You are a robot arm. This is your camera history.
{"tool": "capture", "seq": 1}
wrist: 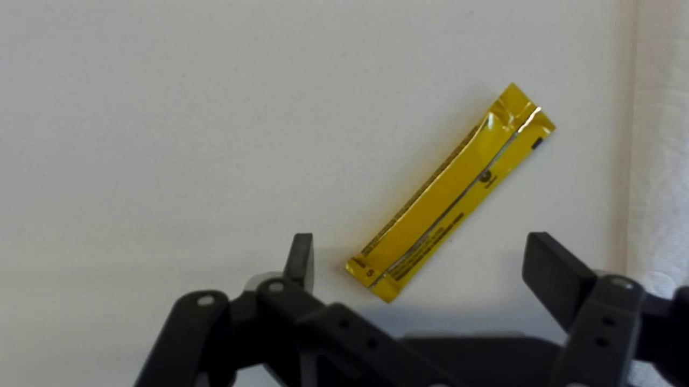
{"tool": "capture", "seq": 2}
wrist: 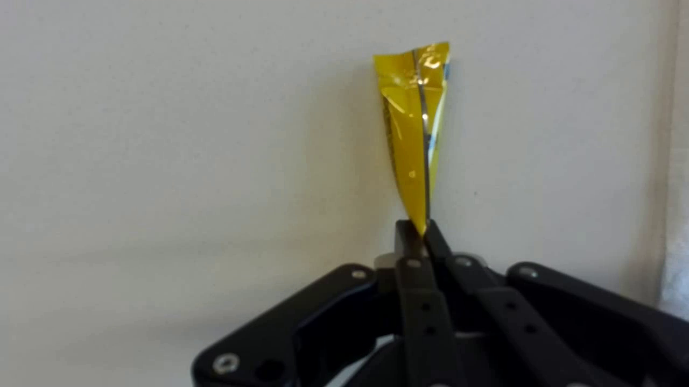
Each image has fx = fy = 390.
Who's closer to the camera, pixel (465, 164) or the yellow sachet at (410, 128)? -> In the comparison between pixel (465, 164) and the yellow sachet at (410, 128), the closer to the camera is the yellow sachet at (410, 128).
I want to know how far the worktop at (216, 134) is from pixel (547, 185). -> As the crow flies, the worktop at (216, 134) to pixel (547, 185) is 143 mm.
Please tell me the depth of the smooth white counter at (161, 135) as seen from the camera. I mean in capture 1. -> From where the picture was taken, the smooth white counter at (161, 135) is about 162 mm away.
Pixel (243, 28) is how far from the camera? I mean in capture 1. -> The picture puts pixel (243, 28) at a depth of 155 mm.
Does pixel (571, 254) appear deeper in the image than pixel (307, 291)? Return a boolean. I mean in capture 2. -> True
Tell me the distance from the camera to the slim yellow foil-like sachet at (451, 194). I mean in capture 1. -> Relative to the camera, the slim yellow foil-like sachet at (451, 194) sits at a depth of 170 mm.
